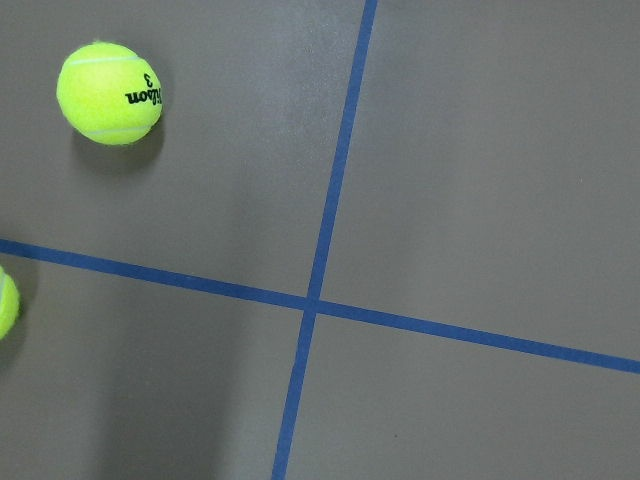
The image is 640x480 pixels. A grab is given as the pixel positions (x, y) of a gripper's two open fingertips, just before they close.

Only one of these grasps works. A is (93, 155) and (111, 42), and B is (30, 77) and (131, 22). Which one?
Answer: A

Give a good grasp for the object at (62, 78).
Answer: [[64, 137], [164, 61]]

